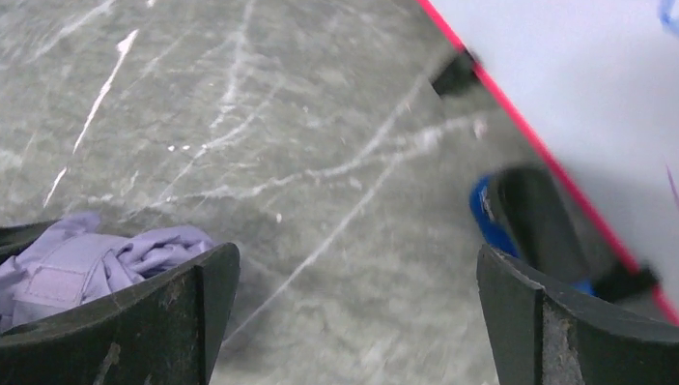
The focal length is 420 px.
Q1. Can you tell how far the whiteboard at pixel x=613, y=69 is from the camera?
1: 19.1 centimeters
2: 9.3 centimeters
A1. 1

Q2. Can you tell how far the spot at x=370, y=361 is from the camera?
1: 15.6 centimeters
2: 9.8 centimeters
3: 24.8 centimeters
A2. 3

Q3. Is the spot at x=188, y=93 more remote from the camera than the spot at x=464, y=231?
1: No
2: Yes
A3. 2

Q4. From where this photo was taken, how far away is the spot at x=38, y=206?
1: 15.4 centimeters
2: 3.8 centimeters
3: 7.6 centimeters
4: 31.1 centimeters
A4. 4

